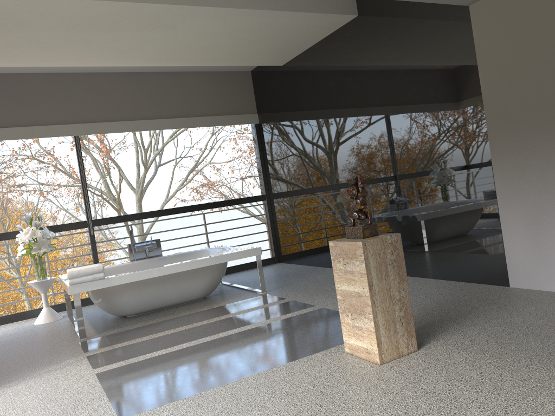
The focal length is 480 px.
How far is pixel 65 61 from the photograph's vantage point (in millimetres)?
5127

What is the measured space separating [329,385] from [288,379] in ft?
0.86

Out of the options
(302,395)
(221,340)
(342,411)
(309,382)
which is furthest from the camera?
(221,340)

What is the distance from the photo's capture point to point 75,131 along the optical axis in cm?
616

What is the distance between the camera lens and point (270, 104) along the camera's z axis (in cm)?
702

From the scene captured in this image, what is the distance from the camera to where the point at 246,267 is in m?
7.21

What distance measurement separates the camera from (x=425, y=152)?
4.52 meters

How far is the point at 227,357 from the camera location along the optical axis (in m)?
3.22

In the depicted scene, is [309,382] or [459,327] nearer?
[309,382]

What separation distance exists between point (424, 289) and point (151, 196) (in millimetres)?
5342

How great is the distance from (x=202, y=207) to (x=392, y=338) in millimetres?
4616

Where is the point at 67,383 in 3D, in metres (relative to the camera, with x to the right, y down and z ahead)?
(-1.39, 1.19, 3.19)

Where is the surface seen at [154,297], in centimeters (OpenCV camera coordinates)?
(-127, 98, 496)

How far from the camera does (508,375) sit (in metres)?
2.30

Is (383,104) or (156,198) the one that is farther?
(156,198)

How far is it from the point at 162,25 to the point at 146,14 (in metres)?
0.30

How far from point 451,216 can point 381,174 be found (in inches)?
38.7

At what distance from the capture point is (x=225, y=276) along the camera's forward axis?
6892 mm

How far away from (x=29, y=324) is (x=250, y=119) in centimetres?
404

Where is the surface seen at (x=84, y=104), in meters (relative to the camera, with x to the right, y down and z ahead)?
(-2.51, -1.29, 6.25)

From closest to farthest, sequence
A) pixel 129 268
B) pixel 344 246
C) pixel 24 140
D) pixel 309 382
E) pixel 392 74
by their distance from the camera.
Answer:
pixel 309 382, pixel 344 246, pixel 392 74, pixel 129 268, pixel 24 140

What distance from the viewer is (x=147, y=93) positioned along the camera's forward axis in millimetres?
6638

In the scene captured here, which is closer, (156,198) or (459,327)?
(459,327)
